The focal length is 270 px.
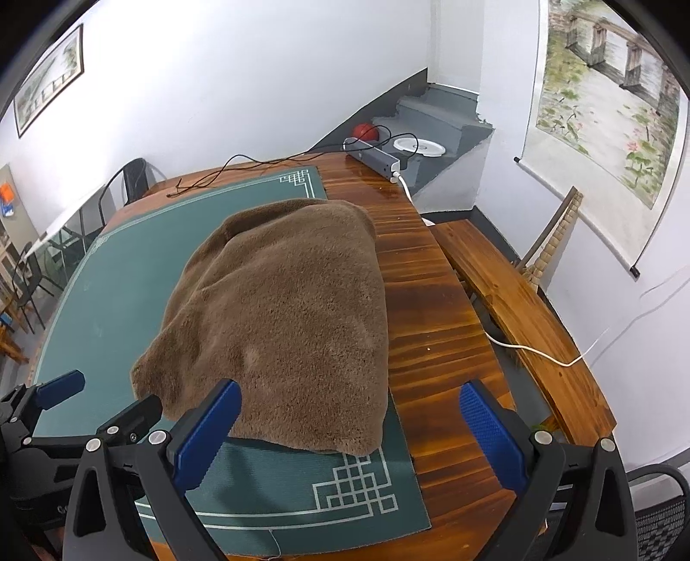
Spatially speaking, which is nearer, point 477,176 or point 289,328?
point 289,328

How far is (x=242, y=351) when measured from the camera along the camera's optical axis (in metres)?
0.21

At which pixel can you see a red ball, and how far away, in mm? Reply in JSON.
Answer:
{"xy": [366, 131], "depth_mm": 1732}

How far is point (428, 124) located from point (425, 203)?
577 mm

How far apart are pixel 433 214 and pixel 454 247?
701 millimetres

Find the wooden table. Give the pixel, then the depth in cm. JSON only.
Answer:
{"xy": [431, 310], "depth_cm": 31.8}

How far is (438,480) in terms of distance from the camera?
194mm

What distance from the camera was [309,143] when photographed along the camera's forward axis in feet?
6.15

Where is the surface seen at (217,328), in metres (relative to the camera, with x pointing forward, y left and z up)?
(0.220, 0.118, -0.022)

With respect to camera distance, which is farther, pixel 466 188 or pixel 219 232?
pixel 466 188

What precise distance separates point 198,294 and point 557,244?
132.6 centimetres

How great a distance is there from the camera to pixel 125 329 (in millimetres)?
291

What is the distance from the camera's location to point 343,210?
11.38 inches

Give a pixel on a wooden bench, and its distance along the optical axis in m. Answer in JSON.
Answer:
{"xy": [517, 310], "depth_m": 0.800}

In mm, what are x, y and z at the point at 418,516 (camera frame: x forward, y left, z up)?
(168, -60, -182)

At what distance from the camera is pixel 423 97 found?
1.67 metres

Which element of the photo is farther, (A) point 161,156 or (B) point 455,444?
(A) point 161,156

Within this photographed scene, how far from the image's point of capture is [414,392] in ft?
0.83

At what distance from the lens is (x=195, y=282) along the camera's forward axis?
0.28m

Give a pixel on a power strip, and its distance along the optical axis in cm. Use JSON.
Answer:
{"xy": [375, 159], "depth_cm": 54.2}

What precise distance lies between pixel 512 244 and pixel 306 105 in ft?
5.80
